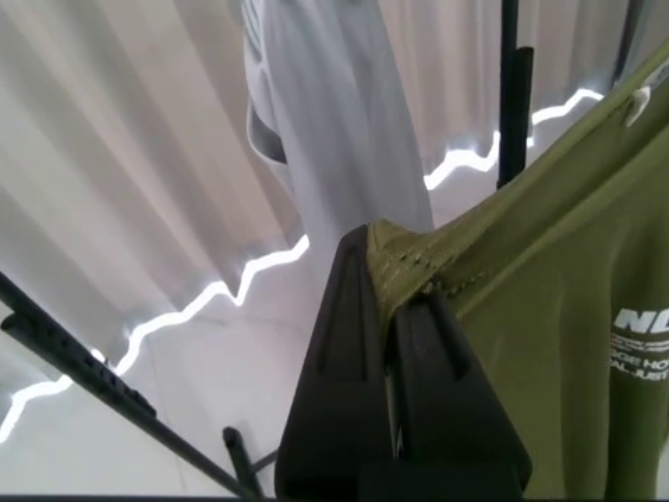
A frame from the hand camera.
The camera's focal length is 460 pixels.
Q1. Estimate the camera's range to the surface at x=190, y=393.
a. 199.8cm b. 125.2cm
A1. b

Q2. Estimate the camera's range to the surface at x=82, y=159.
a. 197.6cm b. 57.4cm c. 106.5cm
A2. c

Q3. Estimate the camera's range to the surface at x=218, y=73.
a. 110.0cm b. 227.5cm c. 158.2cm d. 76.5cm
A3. a

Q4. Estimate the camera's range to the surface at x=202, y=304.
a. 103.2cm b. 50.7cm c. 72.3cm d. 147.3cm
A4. d

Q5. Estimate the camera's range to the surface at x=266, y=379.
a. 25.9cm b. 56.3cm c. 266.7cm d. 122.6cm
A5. d

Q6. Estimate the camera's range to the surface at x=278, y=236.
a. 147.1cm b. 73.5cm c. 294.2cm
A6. a

